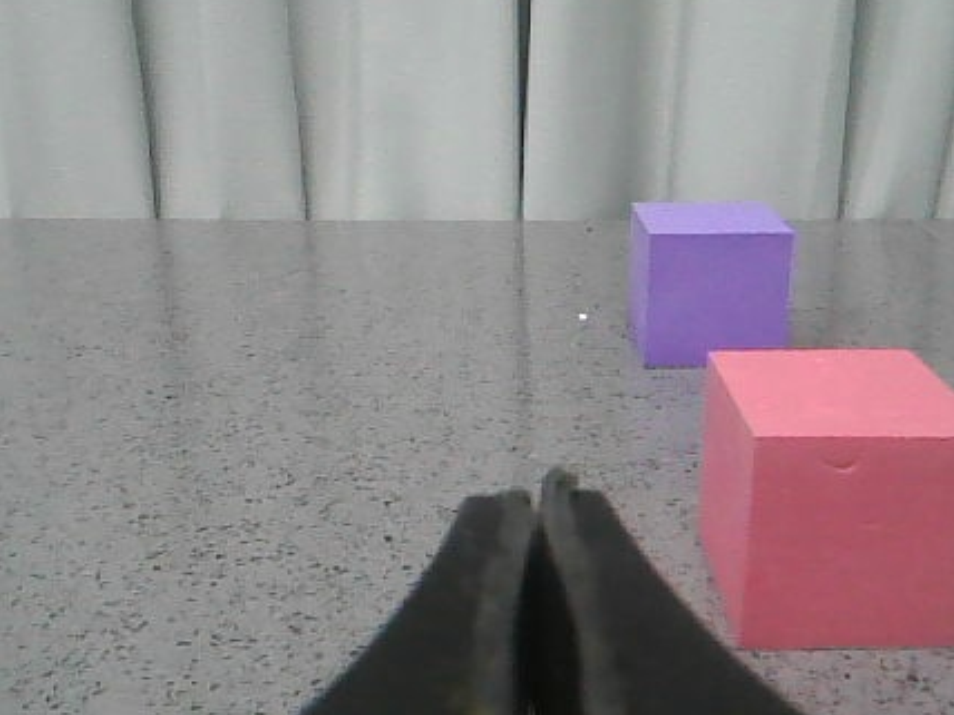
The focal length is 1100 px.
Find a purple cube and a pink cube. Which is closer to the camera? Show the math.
Purple cube: at (709, 277), depth ≈ 46.2 cm
Pink cube: at (845, 493), depth ≈ 27.4 cm
Depths: 27.4 < 46.2
Closer to the camera: pink cube
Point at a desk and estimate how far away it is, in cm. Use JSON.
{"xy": [154, 493], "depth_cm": 36.5}
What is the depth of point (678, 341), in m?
0.47
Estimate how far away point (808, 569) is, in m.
0.28
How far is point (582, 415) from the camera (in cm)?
42.7
